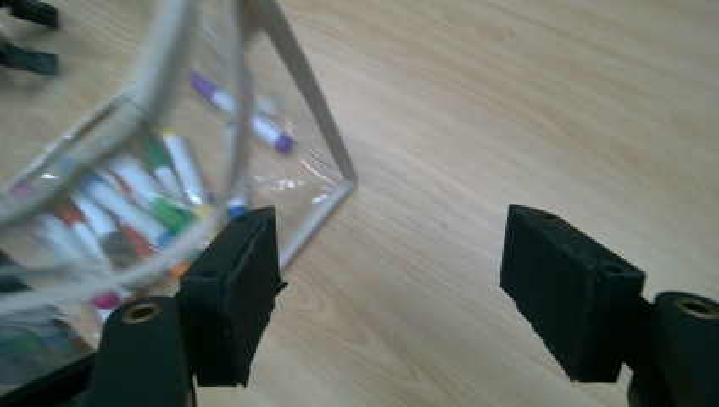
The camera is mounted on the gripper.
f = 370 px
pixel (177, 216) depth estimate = 284 mm.
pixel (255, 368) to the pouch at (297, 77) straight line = 189 mm.
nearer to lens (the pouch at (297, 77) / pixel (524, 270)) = Pixel (524, 270).
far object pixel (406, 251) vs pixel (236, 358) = Pixel (406, 251).
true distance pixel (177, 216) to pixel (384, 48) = 243 mm.
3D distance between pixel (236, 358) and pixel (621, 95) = 374 mm.
